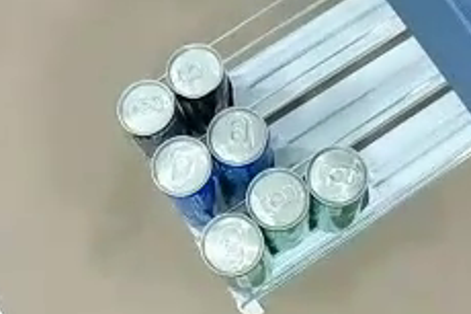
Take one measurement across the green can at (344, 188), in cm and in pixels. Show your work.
Actual span: about 4.7 cm
Edge pixels: (310, 188), (367, 188)
Span in the image = 367 - 310 = 57 px
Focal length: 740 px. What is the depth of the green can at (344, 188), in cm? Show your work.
Distance from the camera = focal length * actual span / span in the image = 740 * 4.7 / 57 = 61.0 cm
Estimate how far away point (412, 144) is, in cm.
75.2
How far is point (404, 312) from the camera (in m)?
0.713
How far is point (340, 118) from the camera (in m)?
0.761
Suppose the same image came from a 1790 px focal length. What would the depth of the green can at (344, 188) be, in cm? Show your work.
Distance from the camera = focal length * actual span / span in the image = 1790 * 4.7 / 57 = 147.6 cm
